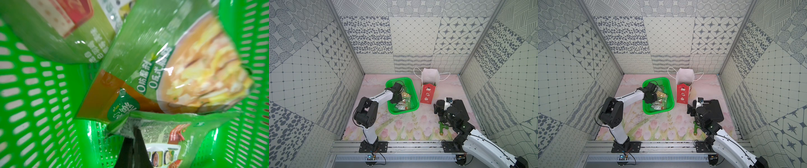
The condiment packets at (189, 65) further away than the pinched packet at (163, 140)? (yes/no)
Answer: No
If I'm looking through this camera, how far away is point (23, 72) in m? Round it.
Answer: ~0.06 m
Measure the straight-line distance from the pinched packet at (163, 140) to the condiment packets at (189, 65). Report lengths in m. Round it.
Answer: ~0.09 m
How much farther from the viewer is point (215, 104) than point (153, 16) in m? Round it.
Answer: ~0.04 m
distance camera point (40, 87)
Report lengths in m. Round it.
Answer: ~0.07 m
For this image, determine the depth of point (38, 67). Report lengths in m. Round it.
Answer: ~0.07 m
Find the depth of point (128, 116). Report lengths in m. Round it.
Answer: ~0.08 m
